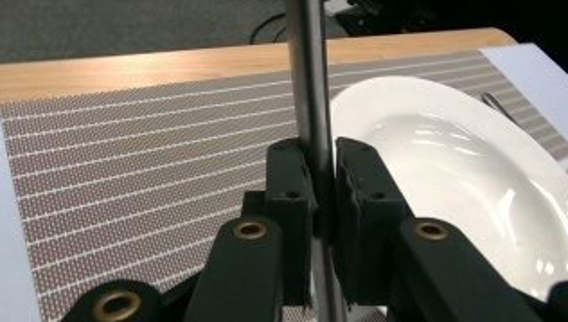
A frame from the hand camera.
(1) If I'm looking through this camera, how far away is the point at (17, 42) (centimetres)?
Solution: Roughly 116.6 cm
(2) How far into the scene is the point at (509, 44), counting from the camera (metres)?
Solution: Roughly 0.514 m
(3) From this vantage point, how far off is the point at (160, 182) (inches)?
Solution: Roughly 8.7 in
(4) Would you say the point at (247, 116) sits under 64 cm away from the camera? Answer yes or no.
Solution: Yes
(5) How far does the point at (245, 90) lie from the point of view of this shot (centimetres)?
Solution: Roughly 28.7 cm
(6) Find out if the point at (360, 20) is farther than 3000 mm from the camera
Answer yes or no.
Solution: No
